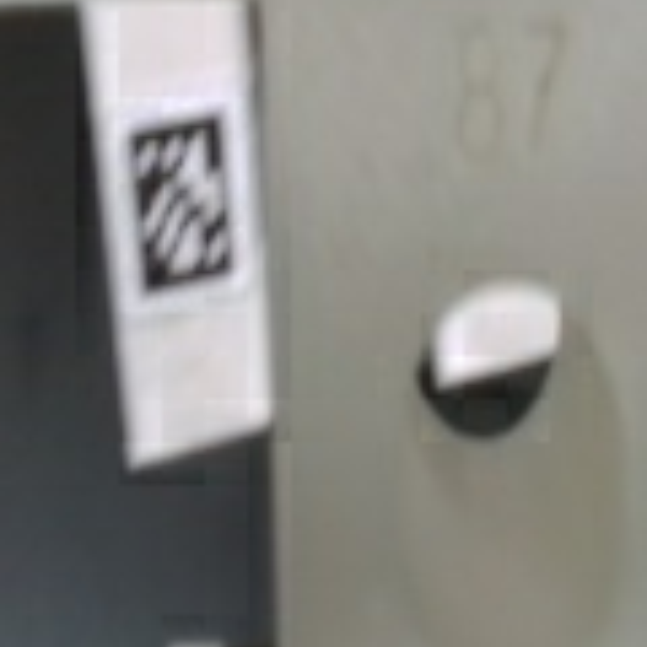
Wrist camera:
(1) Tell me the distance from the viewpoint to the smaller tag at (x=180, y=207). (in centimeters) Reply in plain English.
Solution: The distance between the lens and the smaller tag at (x=180, y=207) is 18.7 cm.
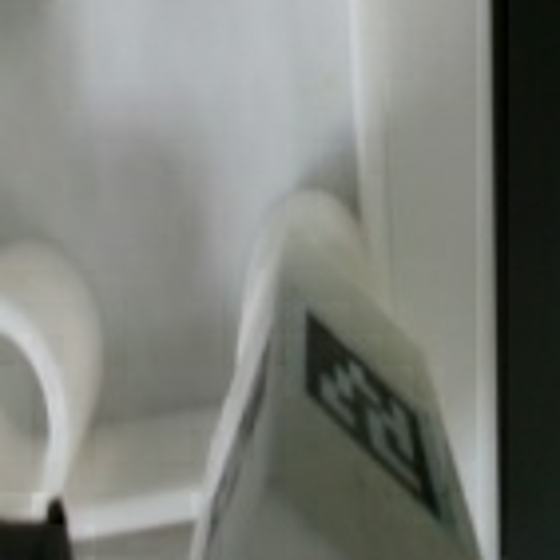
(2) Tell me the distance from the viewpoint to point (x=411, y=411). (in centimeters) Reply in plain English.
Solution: The distance between the lens and point (x=411, y=411) is 10.3 cm.
